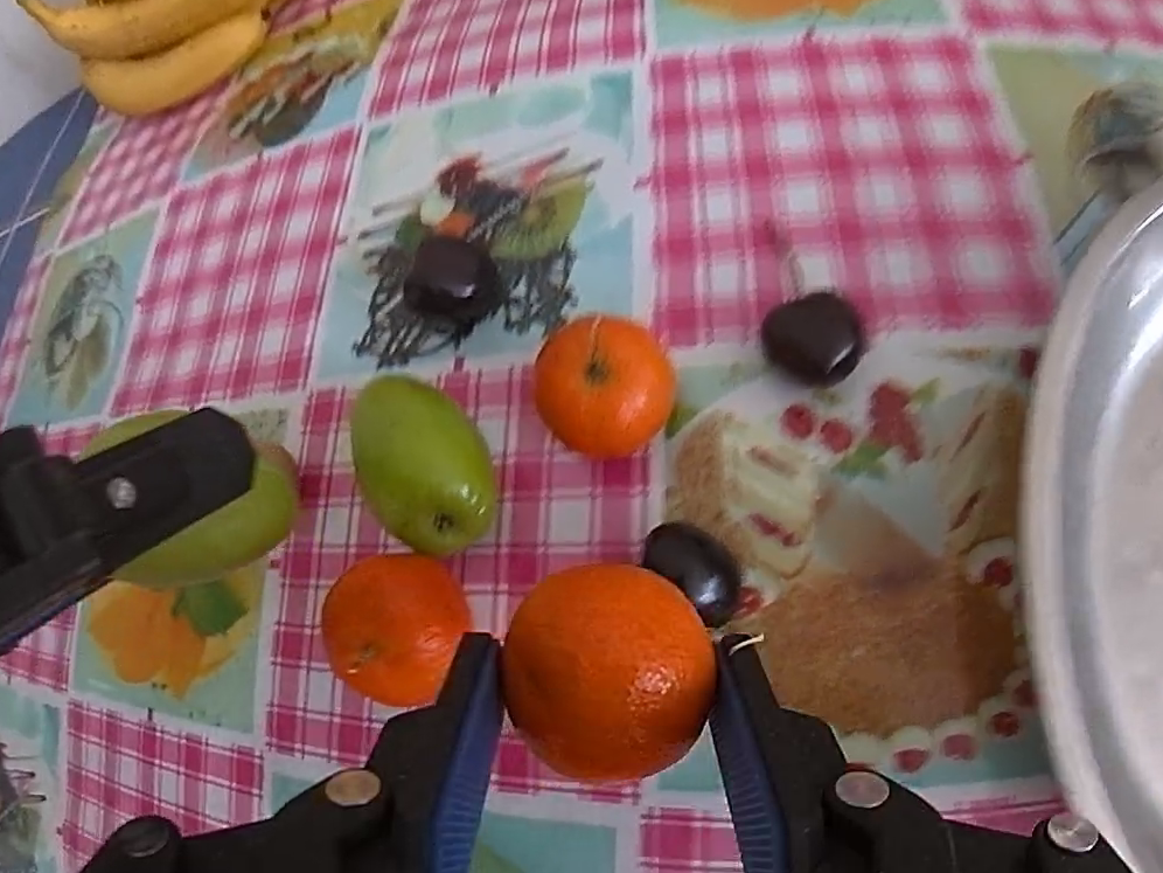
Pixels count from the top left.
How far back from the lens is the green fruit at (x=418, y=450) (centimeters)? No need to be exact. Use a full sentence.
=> The green fruit at (x=418, y=450) is at a depth of 18 cm.
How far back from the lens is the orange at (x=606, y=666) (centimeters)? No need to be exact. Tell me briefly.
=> The orange at (x=606, y=666) is at a depth of 10 cm.
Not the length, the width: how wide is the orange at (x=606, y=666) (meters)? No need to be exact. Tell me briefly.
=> The width of the orange at (x=606, y=666) is 0.03 m.
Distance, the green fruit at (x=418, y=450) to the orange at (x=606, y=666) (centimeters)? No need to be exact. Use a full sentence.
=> The actual distance between the green fruit at (x=418, y=450) and the orange at (x=606, y=666) is close to 10 cm.
